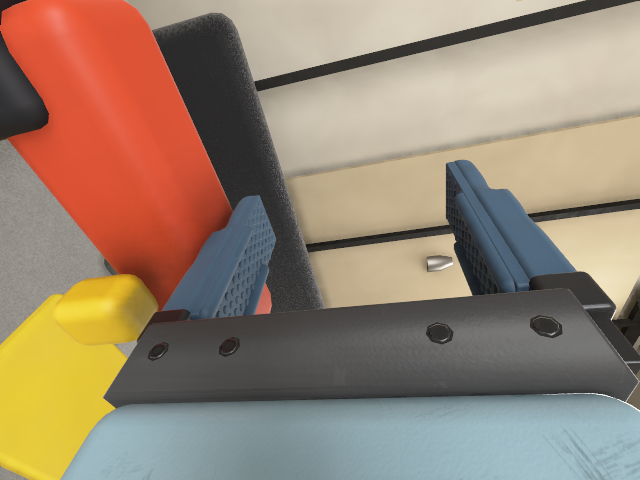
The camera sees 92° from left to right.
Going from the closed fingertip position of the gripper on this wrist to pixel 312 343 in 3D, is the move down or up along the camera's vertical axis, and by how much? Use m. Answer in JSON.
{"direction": "down", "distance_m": 0.038}

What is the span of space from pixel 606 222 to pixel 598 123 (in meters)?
0.483

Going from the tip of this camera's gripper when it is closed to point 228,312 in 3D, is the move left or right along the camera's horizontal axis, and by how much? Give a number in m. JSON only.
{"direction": "left", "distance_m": 0.048}

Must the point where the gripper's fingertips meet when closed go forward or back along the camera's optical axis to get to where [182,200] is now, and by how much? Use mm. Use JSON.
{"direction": "back", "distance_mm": 36}

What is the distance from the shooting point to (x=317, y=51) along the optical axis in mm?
1092

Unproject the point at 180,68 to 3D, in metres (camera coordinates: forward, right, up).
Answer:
(0.985, -0.441, 0.542)

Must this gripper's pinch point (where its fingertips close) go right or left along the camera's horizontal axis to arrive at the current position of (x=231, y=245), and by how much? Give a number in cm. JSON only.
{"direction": "left", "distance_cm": 5.0}

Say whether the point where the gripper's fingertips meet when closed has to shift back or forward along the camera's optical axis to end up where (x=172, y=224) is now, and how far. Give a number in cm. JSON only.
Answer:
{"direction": "back", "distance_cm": 3.6}

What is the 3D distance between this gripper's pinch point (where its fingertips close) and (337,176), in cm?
119.5

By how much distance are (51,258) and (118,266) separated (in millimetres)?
632

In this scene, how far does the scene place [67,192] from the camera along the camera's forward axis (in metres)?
0.109

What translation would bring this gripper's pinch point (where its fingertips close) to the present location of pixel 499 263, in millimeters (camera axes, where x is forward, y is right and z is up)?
(-69, 32, -23)

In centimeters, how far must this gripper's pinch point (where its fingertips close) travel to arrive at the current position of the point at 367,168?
118.3

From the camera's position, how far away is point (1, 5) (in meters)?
0.082

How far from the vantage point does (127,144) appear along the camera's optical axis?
0.098 m

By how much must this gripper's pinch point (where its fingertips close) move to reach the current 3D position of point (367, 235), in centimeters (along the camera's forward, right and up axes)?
(134.0, 21.2, 0.4)

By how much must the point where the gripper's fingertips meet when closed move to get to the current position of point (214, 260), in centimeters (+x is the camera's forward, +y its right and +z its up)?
(-3.8, -5.4, -2.5)

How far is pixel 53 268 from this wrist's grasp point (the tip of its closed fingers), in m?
0.690

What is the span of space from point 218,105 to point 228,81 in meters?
0.087

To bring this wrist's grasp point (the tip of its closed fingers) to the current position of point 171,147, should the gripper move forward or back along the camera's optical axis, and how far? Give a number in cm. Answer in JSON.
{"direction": "back", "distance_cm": 4.0}
